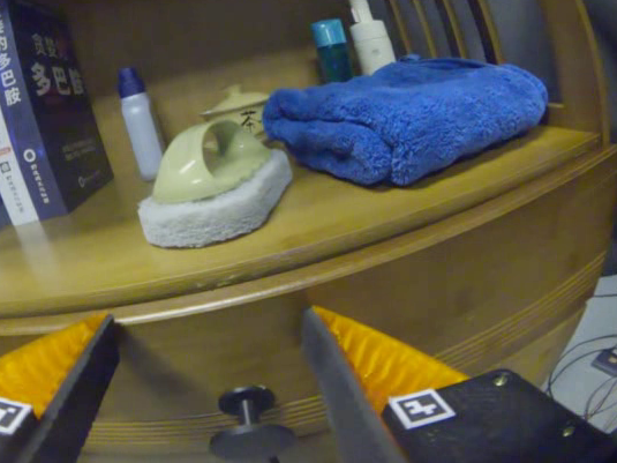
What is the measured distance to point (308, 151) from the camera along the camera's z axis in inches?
10.25

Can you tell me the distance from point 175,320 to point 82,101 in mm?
385

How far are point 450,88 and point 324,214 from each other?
0.114m

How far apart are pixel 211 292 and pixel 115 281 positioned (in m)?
0.048

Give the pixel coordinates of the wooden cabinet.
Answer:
(483,253)

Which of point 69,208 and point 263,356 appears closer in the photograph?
point 263,356

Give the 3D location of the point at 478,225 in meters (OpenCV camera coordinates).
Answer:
(0.079, 0.000, 0.163)

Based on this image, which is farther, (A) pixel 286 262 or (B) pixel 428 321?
(B) pixel 428 321

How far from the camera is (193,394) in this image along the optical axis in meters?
0.159

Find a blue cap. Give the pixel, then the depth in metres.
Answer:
[132,81], 0.333 metres

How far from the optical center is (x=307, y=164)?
0.279 metres

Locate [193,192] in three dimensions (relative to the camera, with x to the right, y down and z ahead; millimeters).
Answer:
(-58, -22, 184)

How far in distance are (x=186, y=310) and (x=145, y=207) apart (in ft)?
0.270

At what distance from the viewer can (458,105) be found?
0.607 feet

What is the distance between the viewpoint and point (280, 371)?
0.164 m

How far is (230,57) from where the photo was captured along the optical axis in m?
0.424

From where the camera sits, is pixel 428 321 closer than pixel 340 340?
No

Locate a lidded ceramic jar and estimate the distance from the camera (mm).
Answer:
(239, 105), 338 mm

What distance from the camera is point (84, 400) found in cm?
9.0

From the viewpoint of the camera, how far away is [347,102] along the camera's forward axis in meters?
0.204

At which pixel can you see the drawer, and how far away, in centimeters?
[207,374], 15.6 centimeters

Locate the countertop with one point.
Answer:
(69,259)

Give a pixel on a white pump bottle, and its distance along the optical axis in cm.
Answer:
[368, 34], 37.2 cm
